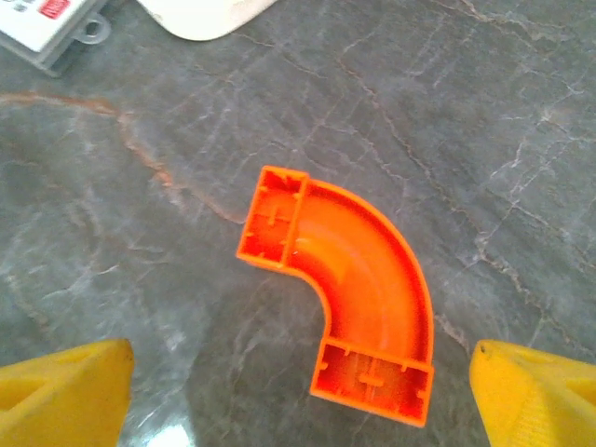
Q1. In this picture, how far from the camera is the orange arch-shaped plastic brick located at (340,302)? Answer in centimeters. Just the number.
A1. 11.4

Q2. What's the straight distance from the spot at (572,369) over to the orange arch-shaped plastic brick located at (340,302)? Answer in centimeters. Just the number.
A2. 5.9

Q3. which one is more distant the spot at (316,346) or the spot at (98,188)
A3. spot at (98,188)

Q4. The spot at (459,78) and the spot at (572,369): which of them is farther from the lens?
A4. spot at (459,78)

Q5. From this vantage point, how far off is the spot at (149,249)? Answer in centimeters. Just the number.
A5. 13.9

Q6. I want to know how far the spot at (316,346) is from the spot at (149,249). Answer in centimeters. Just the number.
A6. 7.3

